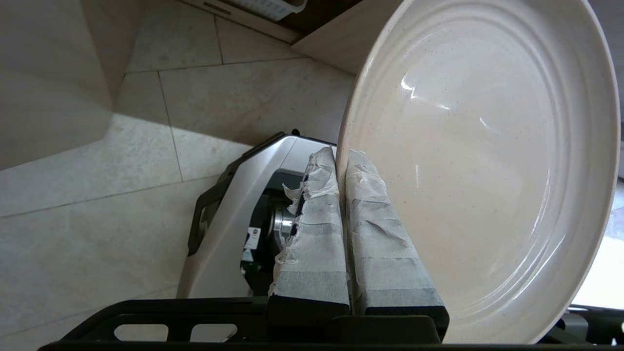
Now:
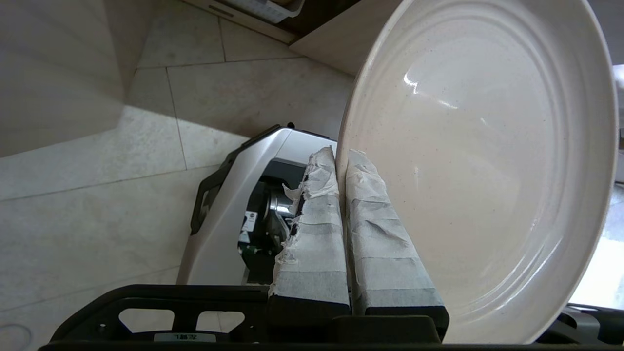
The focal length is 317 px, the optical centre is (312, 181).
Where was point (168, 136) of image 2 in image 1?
[162, 146]
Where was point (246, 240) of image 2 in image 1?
[250, 258]
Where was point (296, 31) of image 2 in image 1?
[299, 29]
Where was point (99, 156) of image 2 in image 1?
[87, 170]
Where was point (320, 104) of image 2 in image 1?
[325, 107]
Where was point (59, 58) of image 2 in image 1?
[21, 60]
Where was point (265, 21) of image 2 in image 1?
[265, 19]
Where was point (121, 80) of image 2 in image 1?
[107, 86]
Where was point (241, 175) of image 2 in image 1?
[243, 187]
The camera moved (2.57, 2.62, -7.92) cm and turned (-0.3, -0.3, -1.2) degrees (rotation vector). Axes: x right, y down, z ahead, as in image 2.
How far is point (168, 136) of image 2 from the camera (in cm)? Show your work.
In image 1: (162, 146)
Lens distortion: small
With the camera's turn undone = (162, 146) rotated by (0.3, 0.3, 1.2) degrees = (165, 141)
Shift in y = 141 - 136 = 5 px, too small to triangulate
Estimated depth ~ 99.8 cm
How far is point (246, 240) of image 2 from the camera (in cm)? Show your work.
In image 1: (250, 258)
Lens distortion: small
With the camera's turn undone = (250, 258) rotated by (0.3, 0.3, 1.2) degrees = (250, 255)
Shift in y = 255 - 240 = 15 px
Pixels from centre = 255 - 181 = 74 px
Depth = (focal length * move down - pixels from centre * move ahead) / shift = (317 * 2.62 - 74 * (-7.92)) / 15 = (830.54 - (-586.08)) / 15 = 1416.62 / 15 = 94.4 cm
